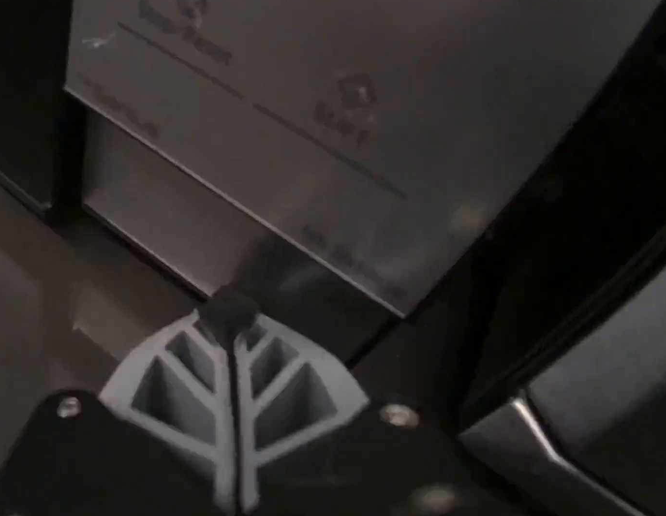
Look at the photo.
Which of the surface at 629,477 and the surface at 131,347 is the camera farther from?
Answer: surface at 131,347
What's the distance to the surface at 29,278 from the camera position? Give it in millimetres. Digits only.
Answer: 115
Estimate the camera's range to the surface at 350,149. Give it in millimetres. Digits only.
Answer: 73
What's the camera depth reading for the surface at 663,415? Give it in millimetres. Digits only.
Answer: 79
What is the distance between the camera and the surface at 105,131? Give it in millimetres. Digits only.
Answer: 99
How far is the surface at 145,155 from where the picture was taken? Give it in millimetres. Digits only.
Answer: 98
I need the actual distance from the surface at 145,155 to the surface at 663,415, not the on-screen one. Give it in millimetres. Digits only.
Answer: 110
